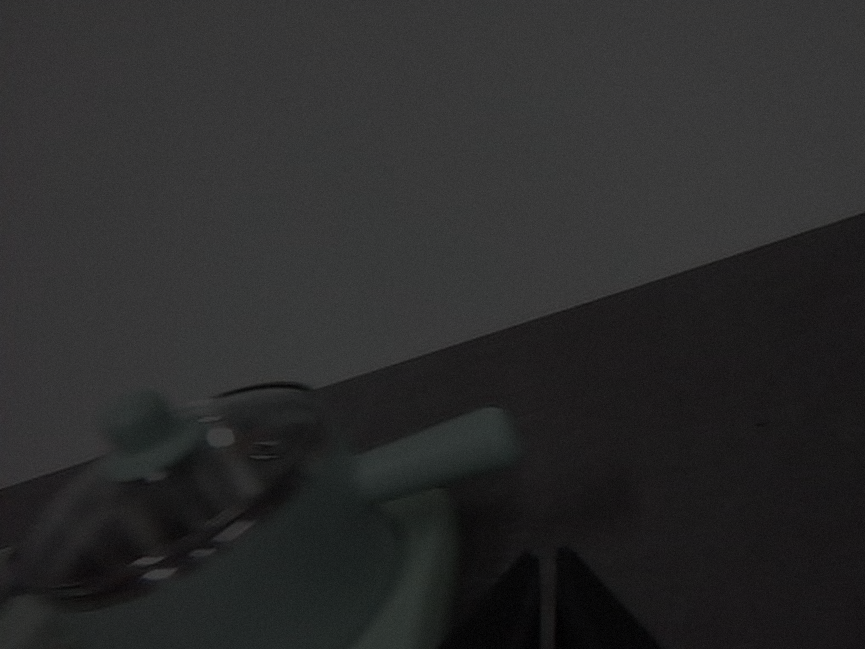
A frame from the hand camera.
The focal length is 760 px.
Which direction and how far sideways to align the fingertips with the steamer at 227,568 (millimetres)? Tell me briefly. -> 133 mm to the left, more or less.
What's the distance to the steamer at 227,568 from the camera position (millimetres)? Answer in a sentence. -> That's 321 mm.
